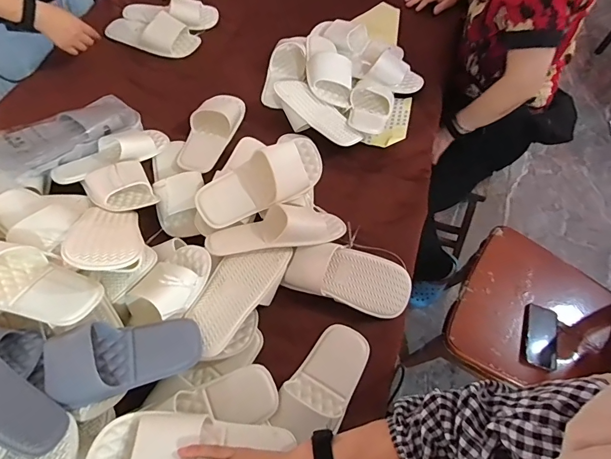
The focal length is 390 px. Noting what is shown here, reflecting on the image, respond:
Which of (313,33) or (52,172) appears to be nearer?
(52,172)

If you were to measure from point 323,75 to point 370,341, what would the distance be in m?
0.592

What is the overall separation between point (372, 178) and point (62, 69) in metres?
0.830

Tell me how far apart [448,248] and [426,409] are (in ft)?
3.919

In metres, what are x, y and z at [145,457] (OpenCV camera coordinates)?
(-0.184, 0.262, 0.452)

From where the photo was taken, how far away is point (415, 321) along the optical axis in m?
1.461

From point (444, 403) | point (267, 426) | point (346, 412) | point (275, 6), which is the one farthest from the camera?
point (275, 6)

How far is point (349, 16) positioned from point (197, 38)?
1.355 ft

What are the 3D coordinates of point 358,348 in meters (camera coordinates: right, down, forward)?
(0.087, 0.196, 0.646)

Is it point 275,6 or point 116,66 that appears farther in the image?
point 275,6

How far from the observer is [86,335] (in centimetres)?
50.7

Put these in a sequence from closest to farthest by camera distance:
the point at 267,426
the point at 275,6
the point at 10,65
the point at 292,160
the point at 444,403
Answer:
the point at 444,403
the point at 267,426
the point at 292,160
the point at 10,65
the point at 275,6

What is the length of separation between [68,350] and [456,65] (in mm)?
1108

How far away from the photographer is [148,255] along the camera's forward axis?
0.652 meters

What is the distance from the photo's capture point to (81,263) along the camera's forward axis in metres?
0.518

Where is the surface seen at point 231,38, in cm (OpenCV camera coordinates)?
(-19.7, -50.7, 104.5)

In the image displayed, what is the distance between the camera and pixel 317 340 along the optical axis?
0.654 m

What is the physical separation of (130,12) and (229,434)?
41.91 inches

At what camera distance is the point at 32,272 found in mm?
572

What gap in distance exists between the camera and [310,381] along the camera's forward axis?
62.2 cm

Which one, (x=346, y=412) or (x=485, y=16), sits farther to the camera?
(x=485, y=16)

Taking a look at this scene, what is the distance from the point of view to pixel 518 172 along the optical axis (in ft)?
5.897

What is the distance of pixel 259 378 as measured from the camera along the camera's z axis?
22.42 inches
